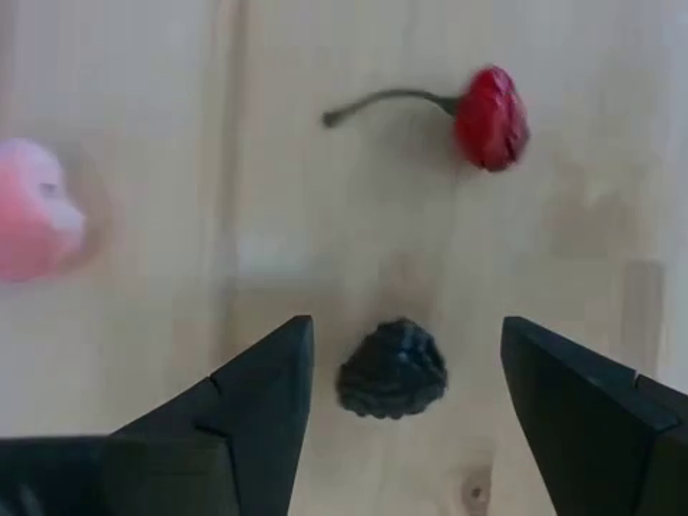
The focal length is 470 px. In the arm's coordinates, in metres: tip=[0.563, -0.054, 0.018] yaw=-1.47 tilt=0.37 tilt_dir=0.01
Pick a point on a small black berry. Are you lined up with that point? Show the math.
Small black berry: pixel (390, 369)
Spot straight below the gripper: (420, 338)
Offset right in the picture ≈ -0.007 m
Offset up in the picture ≈ -0.006 m
Picture right, in the arm's axes = (cos(yaw), sin(yaw)) = (cos(-1.47), sin(-1.47)) = (0.101, -0.995)
Picture up, in the arm's axes = (-sin(yaw), cos(yaw)) = (0.995, 0.101)
Move = offset right · picture right + offset up · picture up = -0.007 · (0.101, -0.995) + (-0.006) · (0.995, 0.101) = (-0.007, 0.006) m
Target = tip + move = (0.563, -0.054) + (-0.007, 0.006) = (0.556, -0.048) m
Length of the move = √((-0.007)² + 0.006²) = 0.009 m
Lined up (within 0.02 m)? 0.009 < 0.02, so yes
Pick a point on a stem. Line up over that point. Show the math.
Stem: pixel (407, 95)
Spot straight below the gripper: (420, 338)
Offset right in the picture ≈ -0.002 m
Offset up in the picture ≈ 0.061 m
Picture right, in the arm's axes = (cos(yaw), sin(yaw)) = (cos(-1.47), sin(-1.47)) = (0.101, -0.995)
Picture up, in the arm's axes = (-sin(yaw), cos(yaw)) = (0.995, 0.101)
Move = offset right · picture right + offset up · picture up = -0.002 · (0.101, -0.995) + 0.061 · (0.995, 0.101) = (0.060, 0.008) m
Target = tip + move = (0.563, -0.054) + (0.060, 0.008) = (0.623, -0.046) m
Length of the move = √(0.060² + 0.008²) = 0.061 m
Lined up before the move (within 0.02 m)? 0.061 ≥ 0.02, so no
